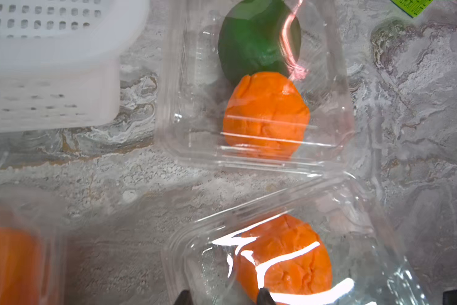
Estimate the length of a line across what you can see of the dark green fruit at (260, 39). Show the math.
Actual span ~ 7.3 cm
Endpoints: (218, 45), (301, 34)
Apparent span = sqrt((301 - 218)**2 + (45 - 34)**2) = 84 px
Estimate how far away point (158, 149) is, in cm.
18.0
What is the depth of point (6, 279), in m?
0.086
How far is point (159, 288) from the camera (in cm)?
15.2
